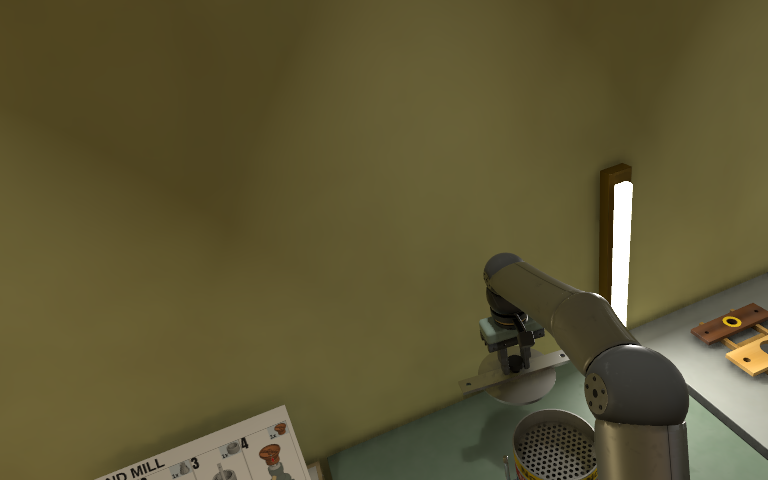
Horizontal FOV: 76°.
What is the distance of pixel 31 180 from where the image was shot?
765mm

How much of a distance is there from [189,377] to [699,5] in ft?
4.175

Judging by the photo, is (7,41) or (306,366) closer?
(7,41)

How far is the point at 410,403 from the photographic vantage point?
1.231 meters

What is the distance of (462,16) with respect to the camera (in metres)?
0.858

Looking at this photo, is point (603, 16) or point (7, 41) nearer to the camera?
point (7, 41)

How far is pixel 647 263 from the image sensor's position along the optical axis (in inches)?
50.17

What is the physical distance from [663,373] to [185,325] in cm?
80.4

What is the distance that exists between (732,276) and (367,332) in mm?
1079

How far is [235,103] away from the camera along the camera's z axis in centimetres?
80.7

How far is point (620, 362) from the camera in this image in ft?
1.680

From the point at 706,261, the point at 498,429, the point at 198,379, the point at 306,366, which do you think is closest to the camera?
the point at 198,379

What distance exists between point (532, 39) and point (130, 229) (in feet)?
2.604

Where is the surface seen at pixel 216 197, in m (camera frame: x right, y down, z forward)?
(-0.292, -0.074, 0.864)

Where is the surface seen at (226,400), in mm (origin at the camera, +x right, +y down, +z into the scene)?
(-336, 343, 1056)

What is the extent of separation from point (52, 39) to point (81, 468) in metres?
0.834

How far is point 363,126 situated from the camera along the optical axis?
0.889 m

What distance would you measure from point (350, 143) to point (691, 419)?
3.152ft

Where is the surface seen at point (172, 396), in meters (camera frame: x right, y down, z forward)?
(-0.432, 0.320, 1.011)

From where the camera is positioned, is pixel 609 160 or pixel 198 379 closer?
pixel 198 379

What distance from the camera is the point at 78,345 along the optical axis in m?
0.903

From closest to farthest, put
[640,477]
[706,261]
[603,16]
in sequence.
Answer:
[640,477] → [603,16] → [706,261]

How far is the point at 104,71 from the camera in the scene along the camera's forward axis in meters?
0.733
